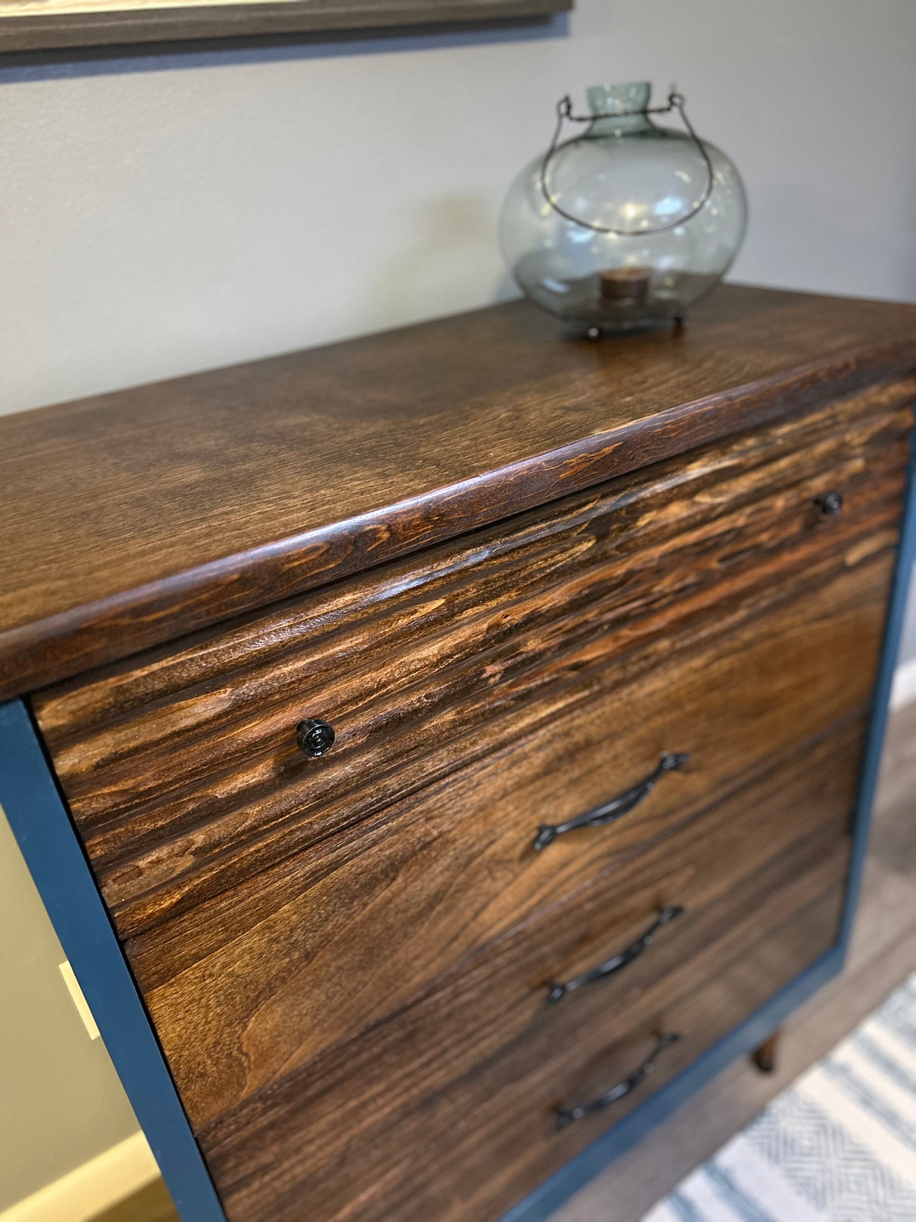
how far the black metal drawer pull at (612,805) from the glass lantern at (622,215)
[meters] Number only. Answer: 0.465
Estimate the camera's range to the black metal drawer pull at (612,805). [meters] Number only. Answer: 0.917
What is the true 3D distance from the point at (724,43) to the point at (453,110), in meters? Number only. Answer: 0.316
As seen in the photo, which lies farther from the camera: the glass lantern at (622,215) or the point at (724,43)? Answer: point at (724,43)
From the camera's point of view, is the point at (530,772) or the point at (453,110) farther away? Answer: point at (453,110)
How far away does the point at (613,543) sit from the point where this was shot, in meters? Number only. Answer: 0.825
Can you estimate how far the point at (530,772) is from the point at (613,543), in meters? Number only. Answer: 0.169
